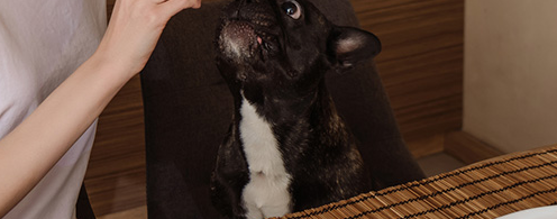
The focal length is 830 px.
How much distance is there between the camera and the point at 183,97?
57.2 inches

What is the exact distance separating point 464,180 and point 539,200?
0.34 feet

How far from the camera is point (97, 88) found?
912mm

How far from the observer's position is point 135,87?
2514mm

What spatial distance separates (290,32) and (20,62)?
0.36 metres

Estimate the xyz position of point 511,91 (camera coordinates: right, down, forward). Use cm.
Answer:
(80, -6, 284)

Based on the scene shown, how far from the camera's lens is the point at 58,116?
92 cm

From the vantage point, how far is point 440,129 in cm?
310

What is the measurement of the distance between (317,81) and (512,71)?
5.84ft

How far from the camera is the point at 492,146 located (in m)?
2.99

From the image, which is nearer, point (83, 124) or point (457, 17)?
point (83, 124)

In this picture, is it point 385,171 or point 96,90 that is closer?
point 96,90

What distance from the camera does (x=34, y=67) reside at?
3.49ft

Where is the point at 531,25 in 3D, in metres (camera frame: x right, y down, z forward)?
(0.82, -0.27, 2.67)

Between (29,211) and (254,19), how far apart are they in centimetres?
39

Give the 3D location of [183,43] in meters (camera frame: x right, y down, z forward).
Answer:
(-0.16, -0.12, 1.46)

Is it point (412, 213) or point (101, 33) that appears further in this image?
point (101, 33)

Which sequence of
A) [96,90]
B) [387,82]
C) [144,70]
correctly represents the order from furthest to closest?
[387,82] → [144,70] → [96,90]

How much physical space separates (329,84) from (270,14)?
0.43 meters

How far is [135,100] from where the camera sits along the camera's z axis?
253cm

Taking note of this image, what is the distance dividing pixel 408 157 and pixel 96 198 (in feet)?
4.26

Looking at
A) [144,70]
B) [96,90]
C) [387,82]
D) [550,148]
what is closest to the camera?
[96,90]

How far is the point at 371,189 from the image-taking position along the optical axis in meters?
1.31
